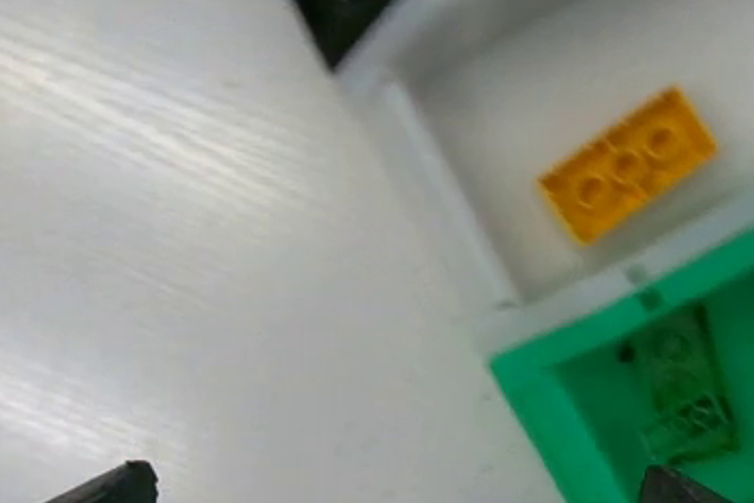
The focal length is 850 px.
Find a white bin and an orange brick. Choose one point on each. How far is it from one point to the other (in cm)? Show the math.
White bin: pixel (579, 63), depth ≈ 33.7 cm
Orange brick: pixel (626, 161), depth ≈ 32.3 cm
Gap across the image ≈ 4.6 cm
Depth gap = 33.7 - 32.3 = 1.4 cm
Total distance = sqrt(gap across the image^2 + depth gap^2) = sqrt(4.6^2 + 1.4^2) = 4.8 cm
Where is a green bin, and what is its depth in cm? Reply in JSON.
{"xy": [555, 431], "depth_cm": 31.4}
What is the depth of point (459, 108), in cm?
34.0
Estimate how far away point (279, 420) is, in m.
0.357
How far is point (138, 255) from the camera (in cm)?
35.3
